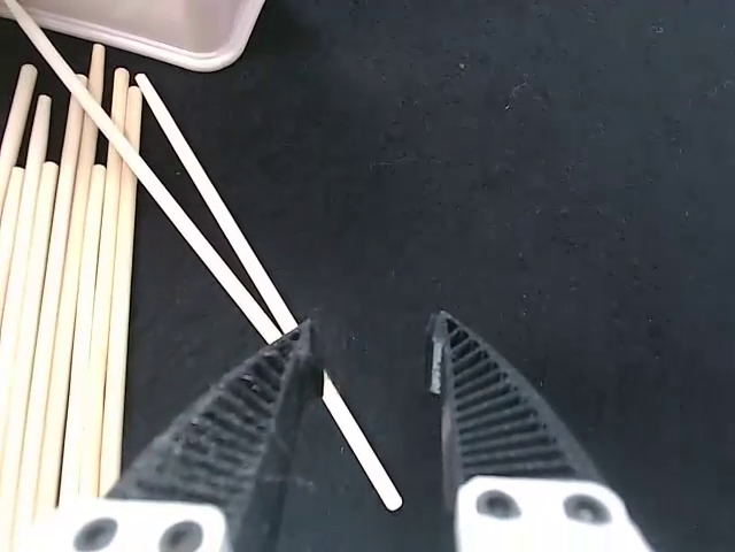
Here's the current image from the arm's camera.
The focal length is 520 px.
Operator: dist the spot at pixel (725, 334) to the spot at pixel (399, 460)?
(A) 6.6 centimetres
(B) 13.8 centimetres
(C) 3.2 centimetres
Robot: B
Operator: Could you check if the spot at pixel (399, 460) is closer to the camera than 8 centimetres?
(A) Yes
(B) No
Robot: B
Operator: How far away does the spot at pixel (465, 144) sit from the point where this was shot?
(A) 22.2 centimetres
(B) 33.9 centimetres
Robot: A
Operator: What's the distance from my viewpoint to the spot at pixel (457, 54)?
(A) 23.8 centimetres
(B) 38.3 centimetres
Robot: A
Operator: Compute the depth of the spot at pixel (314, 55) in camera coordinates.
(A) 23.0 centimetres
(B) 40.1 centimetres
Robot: A
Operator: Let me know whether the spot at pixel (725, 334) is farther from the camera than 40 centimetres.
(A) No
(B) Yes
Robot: A
